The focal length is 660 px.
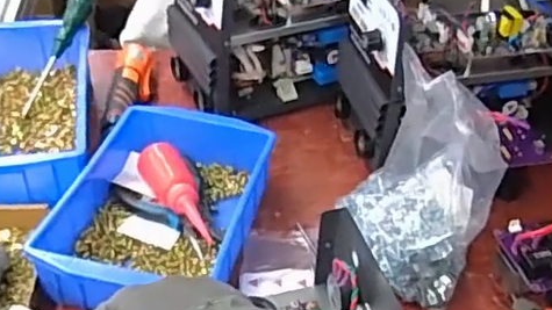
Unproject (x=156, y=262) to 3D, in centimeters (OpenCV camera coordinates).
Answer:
(-12.1, 10.9, 68.6)

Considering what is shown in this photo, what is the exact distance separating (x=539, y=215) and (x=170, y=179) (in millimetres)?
441

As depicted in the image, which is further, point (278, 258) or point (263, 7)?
point (263, 7)

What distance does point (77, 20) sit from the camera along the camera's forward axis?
0.900 meters

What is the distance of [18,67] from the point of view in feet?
3.061

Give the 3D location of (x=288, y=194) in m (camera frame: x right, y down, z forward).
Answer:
(0.015, 0.047, 0.789)

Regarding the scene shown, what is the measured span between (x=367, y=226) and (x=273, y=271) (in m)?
0.106

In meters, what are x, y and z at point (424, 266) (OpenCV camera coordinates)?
(0.148, 0.111, 0.653)

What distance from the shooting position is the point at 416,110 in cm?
70.0

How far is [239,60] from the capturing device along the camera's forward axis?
0.866 meters

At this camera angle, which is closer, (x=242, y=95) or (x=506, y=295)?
(x=506, y=295)

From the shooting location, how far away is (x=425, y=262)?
0.655 metres

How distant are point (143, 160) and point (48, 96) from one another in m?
0.216

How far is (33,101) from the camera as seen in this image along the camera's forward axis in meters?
0.879

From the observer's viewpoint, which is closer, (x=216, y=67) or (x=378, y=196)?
(x=378, y=196)

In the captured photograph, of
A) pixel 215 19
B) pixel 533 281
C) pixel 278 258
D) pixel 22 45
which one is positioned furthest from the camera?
pixel 22 45

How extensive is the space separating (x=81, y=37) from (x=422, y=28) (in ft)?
1.471

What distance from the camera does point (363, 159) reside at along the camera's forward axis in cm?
83.9

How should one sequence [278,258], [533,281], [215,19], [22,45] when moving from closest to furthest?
[533,281] < [278,258] < [215,19] < [22,45]

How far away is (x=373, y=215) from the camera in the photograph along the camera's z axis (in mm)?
685

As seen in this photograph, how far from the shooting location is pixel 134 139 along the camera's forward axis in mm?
789

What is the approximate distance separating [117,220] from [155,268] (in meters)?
0.075

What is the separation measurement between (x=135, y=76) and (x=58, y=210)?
0.985 ft
